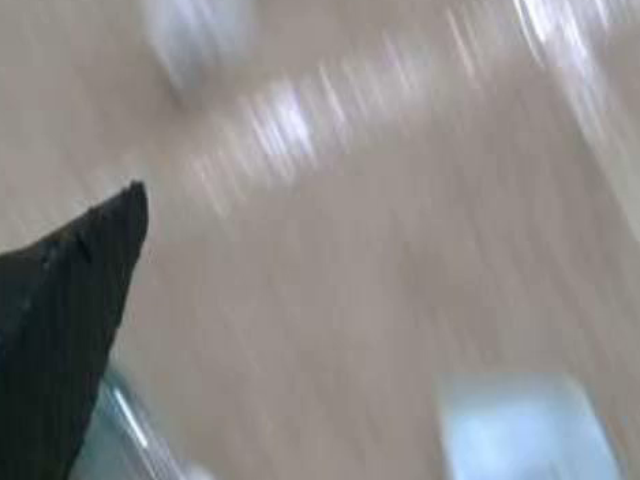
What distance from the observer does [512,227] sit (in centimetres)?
53.4

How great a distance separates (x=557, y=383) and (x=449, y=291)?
0.096 m

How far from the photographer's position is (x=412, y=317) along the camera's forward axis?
518mm

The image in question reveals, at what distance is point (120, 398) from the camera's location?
1.690 ft

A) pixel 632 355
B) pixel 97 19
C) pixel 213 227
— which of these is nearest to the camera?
pixel 632 355

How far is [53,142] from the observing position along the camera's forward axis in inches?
25.67

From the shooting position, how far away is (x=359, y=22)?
2.131ft

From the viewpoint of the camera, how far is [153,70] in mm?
668

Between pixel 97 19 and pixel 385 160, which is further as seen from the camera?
pixel 97 19

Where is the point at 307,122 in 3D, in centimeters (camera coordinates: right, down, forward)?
(-1.0, -8.2, 61.2)

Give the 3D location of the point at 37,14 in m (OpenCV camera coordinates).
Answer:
(-0.303, -0.183, 0.730)

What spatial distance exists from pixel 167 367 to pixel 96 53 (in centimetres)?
28.9

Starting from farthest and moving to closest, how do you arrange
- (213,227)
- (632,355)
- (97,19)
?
(97,19) > (213,227) > (632,355)

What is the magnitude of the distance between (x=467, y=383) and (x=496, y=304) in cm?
5.4

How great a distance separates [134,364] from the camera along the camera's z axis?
0.543 metres

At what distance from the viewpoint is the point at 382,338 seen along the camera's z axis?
1.689ft

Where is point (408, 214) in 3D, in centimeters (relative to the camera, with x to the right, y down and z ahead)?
(7.5, -1.7, 55.5)

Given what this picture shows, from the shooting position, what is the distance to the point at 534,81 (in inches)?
23.15

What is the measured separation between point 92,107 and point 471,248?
382mm

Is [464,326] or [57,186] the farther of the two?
[57,186]

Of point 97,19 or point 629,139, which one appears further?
point 97,19

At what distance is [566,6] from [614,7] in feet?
0.144

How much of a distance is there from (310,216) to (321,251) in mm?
29
